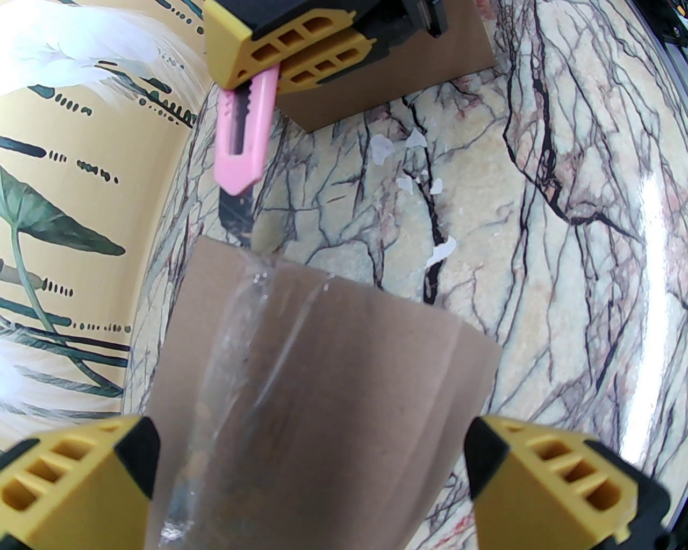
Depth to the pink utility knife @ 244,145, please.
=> approximately 14.1 cm
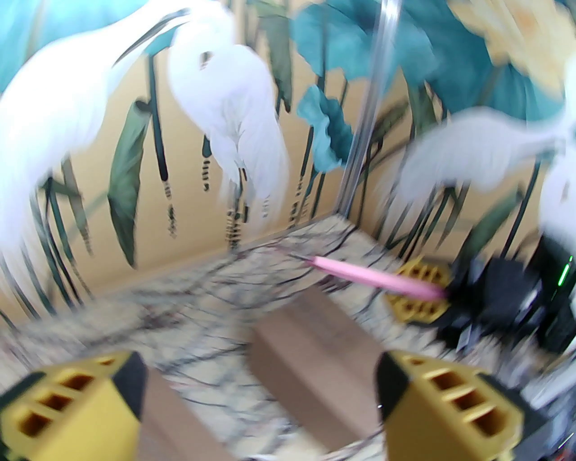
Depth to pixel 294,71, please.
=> approximately 59.3 cm
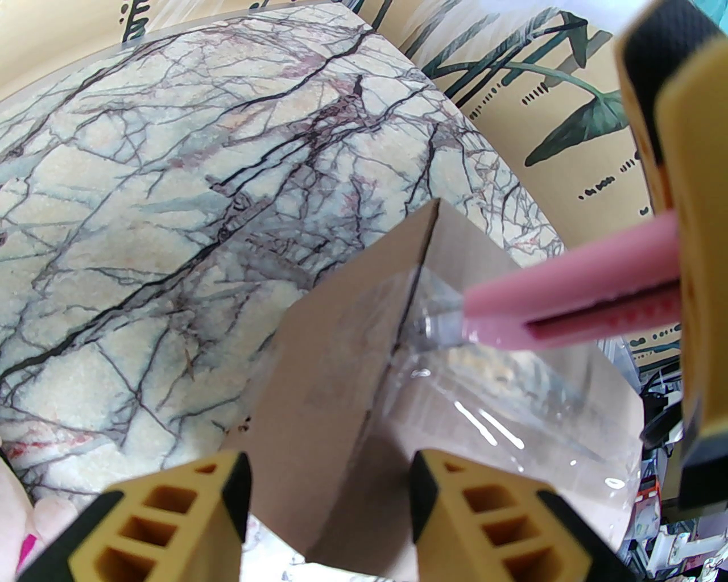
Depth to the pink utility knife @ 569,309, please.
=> approximately 5.7 cm
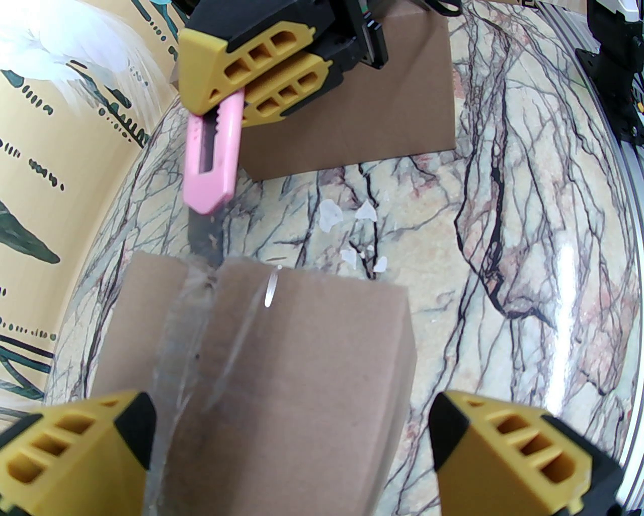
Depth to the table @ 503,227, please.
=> approximately 25.0 cm
